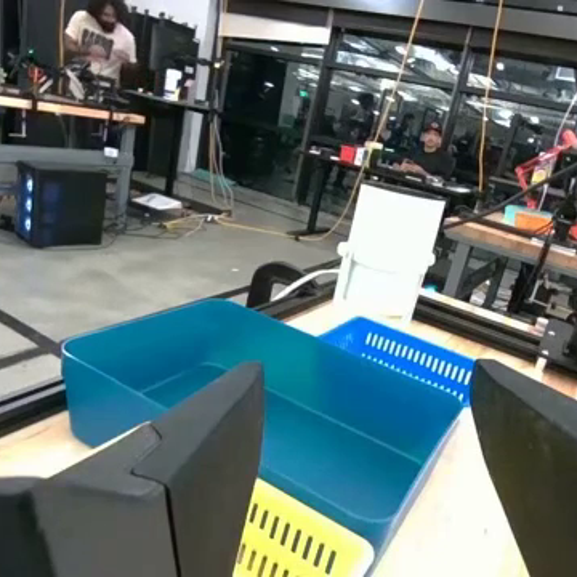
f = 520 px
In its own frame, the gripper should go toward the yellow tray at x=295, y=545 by 26mm left and 161mm down.
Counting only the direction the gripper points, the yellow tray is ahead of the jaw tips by 113mm.
